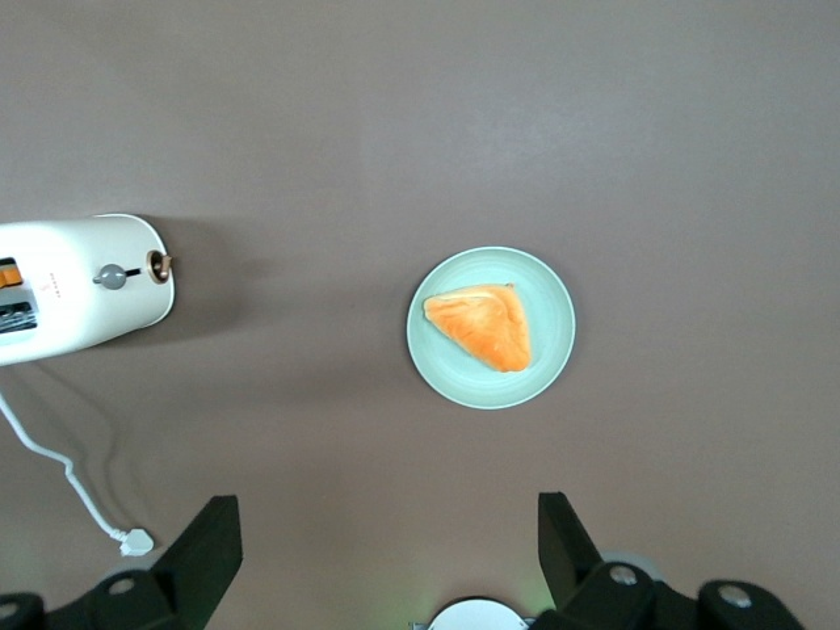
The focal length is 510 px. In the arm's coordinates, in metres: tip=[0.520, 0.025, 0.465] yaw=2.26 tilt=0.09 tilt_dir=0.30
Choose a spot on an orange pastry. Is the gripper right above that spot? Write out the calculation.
Orange pastry: pixel (483, 324)
Spot straight below the gripper: (432, 280)
Offset right in the image ~ 0.059 m
Offset up in the image ~ -0.048 m
Image right, in the arm's axes = (cos(yaw), sin(yaw)) = (cos(2.26), sin(2.26)) = (-0.636, 0.772)
Image up, in the arm's axes = (-sin(yaw), cos(yaw)) = (-0.772, -0.636)
Move = offset right * image right + offset up * image up = 0.059 * (-0.636, 0.772) + (-0.048) * (-0.772, -0.636) = (0.000, 0.076) m
New position = tip + move = (0.520, 0.025) + (0.000, 0.076) = (0.520, 0.101) m
Length of the move = sqrt(0.000**2 + 0.076**2) = 0.076 m
Lined up (within 0.02 m)? 0.076 >= 0.02, so no
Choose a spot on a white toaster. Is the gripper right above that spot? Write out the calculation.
White toaster: pixel (79, 282)
Spot straight below the gripper: (432, 280)
Offset right in the image ~ -0.321 m
Offset up in the image ~ 0.024 m
Image right, in the arm's axes = (cos(yaw), sin(yaw)) = (cos(2.26), sin(2.26)) = (-0.636, 0.772)
Image up, in the arm's axes = (-sin(yaw), cos(yaw)) = (-0.772, -0.636)
Move = offset right * image right + offset up * image up = -0.321 * (-0.636, 0.772) + 0.024 * (-0.772, -0.636) = (0.186, -0.263) m
New position = tip + move = (0.520, 0.025) + (0.186, -0.263) = (0.706, -0.238) m
Length of the move = sqrt(0.186**2 + (-0.263)**2) = 0.322 m
Lined up (within 0.02 m)? 0.322 >= 0.02, so no
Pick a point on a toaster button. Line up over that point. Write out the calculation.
Toaster button: pixel (112, 276)
Spot straight below the gripper: (432, 280)
Offset right in the image ~ -0.300 m
Offset up in the image ~ 0.028 m
Image right, in the arm's axes = (cos(yaw), sin(yaw)) = (cos(2.26), sin(2.26)) = (-0.636, 0.772)
Image up, in the arm's axes = (-sin(yaw), cos(yaw)) = (-0.772, -0.636)
Move = offset right * image right + offset up * image up = -0.300 * (-0.636, 0.772) + 0.028 * (-0.772, -0.636) = (0.169, -0.249) m
New position = tip + move = (0.520, 0.025) + (0.169, -0.249) = (0.689, -0.224) m
Length of the move = sqrt(0.169**2 + (-0.249)**2) = 0.301 m
Lined up before moving (within 0.02 m)? 0.301 >= 0.02, so no
